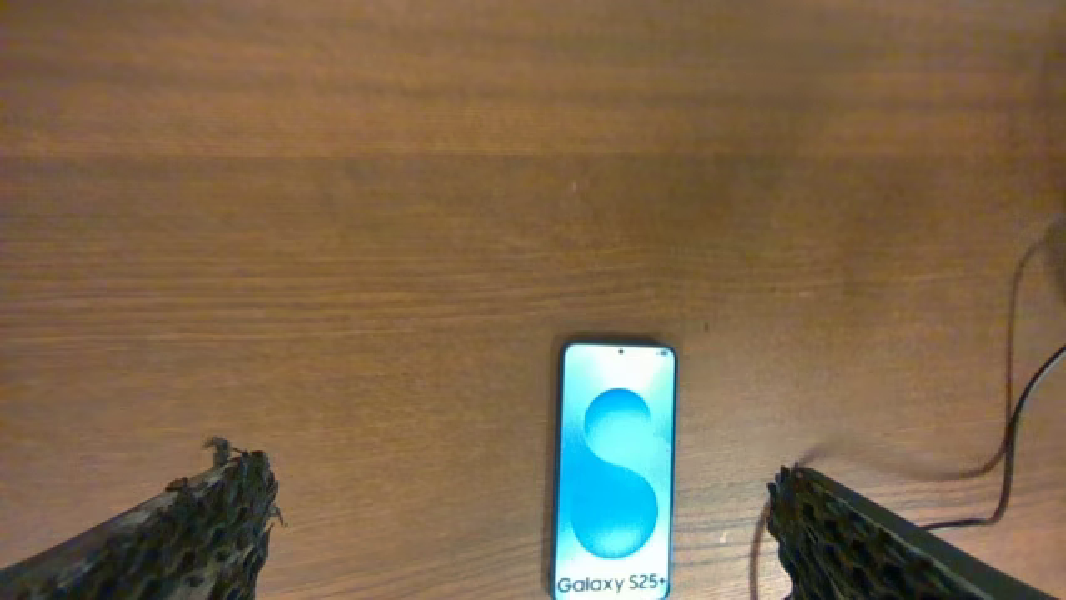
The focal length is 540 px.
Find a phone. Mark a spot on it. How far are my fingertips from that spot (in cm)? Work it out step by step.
Where the fingertips would meet: at (528, 492), depth ~ 9.5 cm
Phone: at (620, 377), depth ~ 33.6 cm
Ahead = object depth - fingertip depth = 33.6 - 9.5 = 24.1 cm
Right of the fingertips ~ 5.4 cm
Down from the fingertips ~ 1.4 cm
Total distance = sqrt(ahead**2 + right**2 + down**2) = sqrt(24.1**2 + 5.4**2 + 1.4**2) = 24.7 cm
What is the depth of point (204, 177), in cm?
30.1
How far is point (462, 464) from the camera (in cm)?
32.1
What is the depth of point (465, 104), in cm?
33.7
